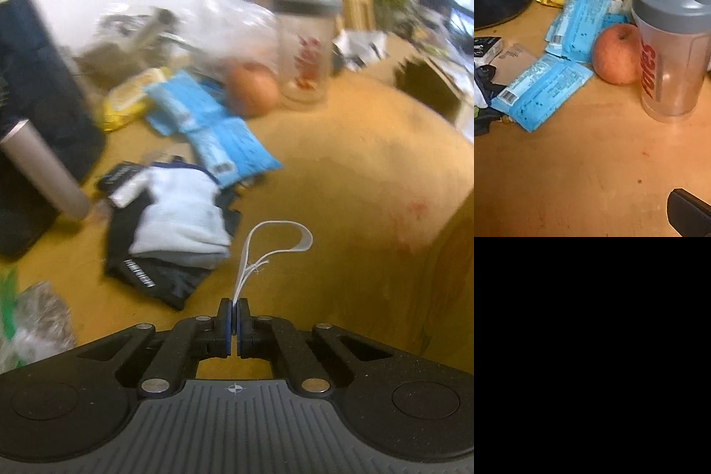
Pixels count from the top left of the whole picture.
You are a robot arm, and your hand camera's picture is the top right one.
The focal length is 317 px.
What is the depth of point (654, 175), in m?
0.323
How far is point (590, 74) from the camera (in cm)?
41.1
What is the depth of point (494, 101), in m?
0.389
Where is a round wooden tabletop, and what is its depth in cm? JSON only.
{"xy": [612, 159], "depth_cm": 34.3}
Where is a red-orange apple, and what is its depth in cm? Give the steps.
Pixel: (616, 54)
Endpoints: (615, 84), (616, 23)
Span in the image = √((616 - 615)² + (84 - 23)²) = 61 px
Actual span ≈ 7.6 cm
Depth = focal length · actual span / span in the image = 317 · 7.6 / 61 = 39.5 cm
